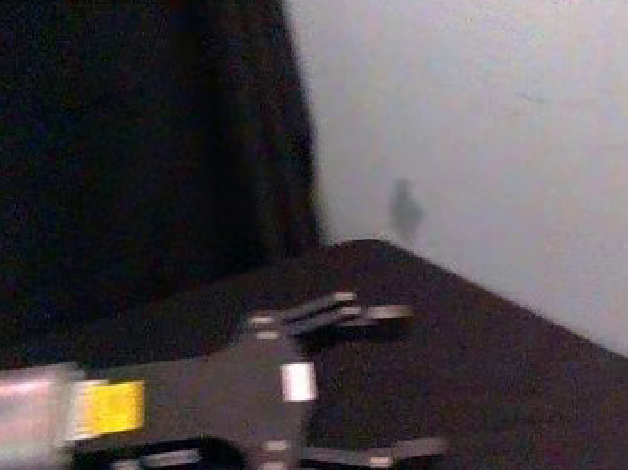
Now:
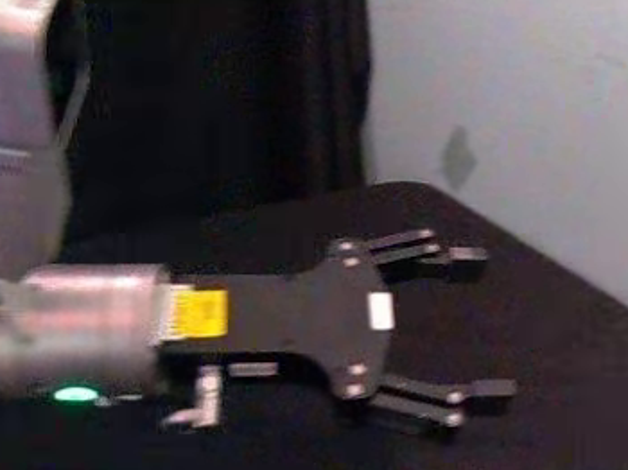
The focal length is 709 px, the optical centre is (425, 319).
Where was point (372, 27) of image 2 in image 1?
[308, 94]
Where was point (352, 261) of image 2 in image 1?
[268, 334]
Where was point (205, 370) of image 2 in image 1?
[118, 466]
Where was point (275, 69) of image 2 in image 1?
[219, 146]
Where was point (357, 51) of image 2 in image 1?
[297, 118]
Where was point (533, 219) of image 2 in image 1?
[484, 262]
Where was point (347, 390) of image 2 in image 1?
[266, 469]
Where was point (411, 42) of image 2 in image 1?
[346, 104]
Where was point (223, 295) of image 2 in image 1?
[137, 385]
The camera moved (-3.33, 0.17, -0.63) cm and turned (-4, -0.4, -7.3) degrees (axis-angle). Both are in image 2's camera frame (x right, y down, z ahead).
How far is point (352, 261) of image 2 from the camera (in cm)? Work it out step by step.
Same point in image 1: (268, 334)
Lens distortion: small
With the camera's turn undone = (268, 334) rotated by (4, 0.4, 7.3) degrees = (275, 265)
Disparity in x = 275 - 352 = -77 px
Pixels from centre = 275 - 425 = -150 px
Depth = (focal length * move right - pixels from centre * move ahead) / disparity = (709 * (-3.33) - (-150) * (-0.63)) / (-77) = (-2360.97 - 94.5) / (-77) = -2455.47 / (-77) = 31.9 cm
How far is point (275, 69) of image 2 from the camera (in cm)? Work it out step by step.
Same point in image 1: (219, 146)
Lens distortion: small
With the camera's turn undone = (219, 146) rotated by (4, 0.4, 7.3) degrees = (247, 68)
Disparity in x = 247 - 275 = -28 px
Pixels from centre = 247 - 425 = -178 px
Depth = (focal length * move right - pixels from centre * move ahead) / disparity = (709 * (-3.33) - (-178) * (-0.63)) / (-28) = (-2360.97 - 112.14) / (-28) = -2473.11 / (-28) = 88.3 cm
